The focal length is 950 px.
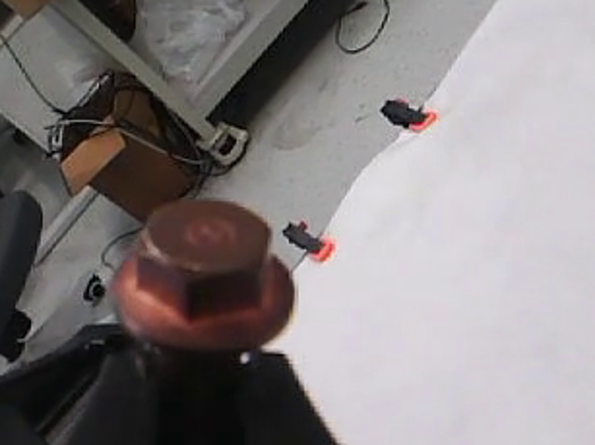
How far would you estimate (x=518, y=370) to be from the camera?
22.27 inches

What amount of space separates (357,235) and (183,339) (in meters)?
0.645

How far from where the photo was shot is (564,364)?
0.549 meters

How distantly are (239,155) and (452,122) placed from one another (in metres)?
1.967

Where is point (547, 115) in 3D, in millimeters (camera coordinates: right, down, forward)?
(170, -75, 674)

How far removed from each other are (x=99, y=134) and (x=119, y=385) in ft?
8.917

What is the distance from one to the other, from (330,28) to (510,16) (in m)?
2.052

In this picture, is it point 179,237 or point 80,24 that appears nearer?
point 179,237

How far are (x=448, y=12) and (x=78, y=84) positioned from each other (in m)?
1.204

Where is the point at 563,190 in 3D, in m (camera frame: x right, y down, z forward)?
(0.165, -0.021, 0.624)

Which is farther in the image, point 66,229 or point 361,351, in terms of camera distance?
point 66,229

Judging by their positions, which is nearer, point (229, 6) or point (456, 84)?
point (456, 84)

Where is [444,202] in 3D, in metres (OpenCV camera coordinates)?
(0.103, -0.015, 0.692)

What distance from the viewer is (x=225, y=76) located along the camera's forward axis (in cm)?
277.9

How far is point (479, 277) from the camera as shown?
628mm

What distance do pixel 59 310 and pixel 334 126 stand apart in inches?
38.43

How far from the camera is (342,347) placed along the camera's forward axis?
671 mm

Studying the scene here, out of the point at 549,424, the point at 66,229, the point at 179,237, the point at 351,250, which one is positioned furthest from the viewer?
the point at 66,229

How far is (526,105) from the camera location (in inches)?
27.38

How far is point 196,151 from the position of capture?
9.140 feet

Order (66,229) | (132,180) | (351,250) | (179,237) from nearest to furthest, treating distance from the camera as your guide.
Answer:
1. (179,237)
2. (351,250)
3. (132,180)
4. (66,229)

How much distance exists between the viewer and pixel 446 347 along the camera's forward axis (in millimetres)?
610

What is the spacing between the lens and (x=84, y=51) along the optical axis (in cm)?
291.1
